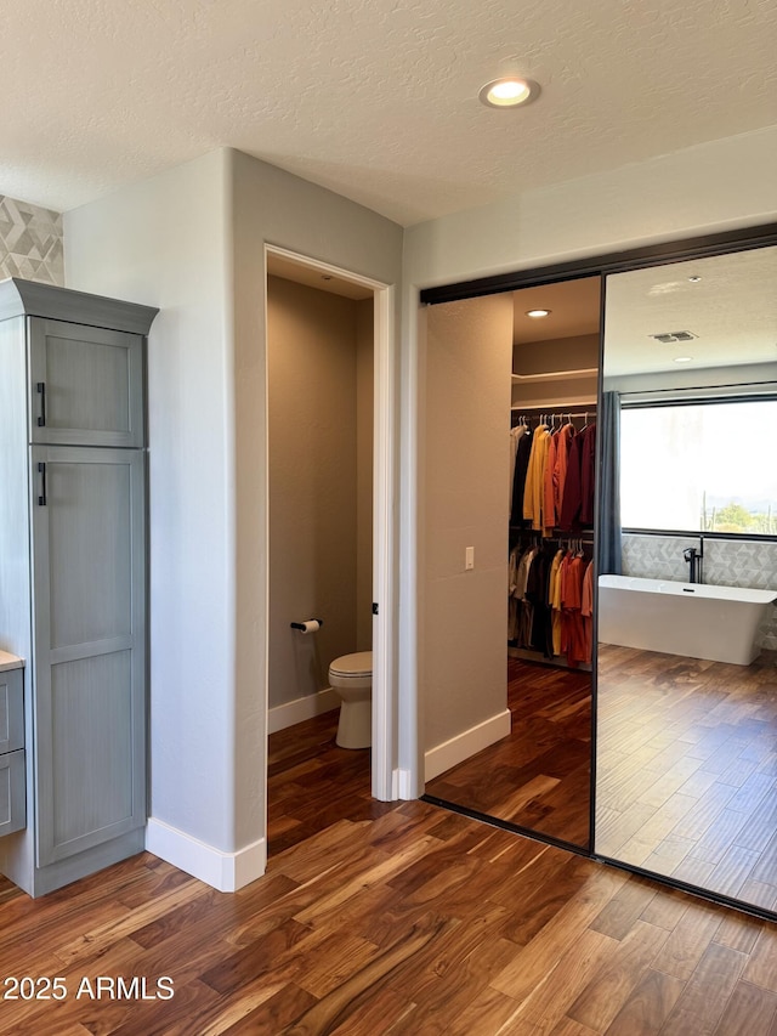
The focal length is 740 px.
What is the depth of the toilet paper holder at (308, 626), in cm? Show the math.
Edges: (290, 627), (323, 621)
Real size ≈ 19.7 cm
Size in pixels = √((323 - 290)² + (627 - 621)²) = 34 px
Distance from the camera = focal length × real size / size in pixels = 740 × 19.7 / 34 = 428.8 cm
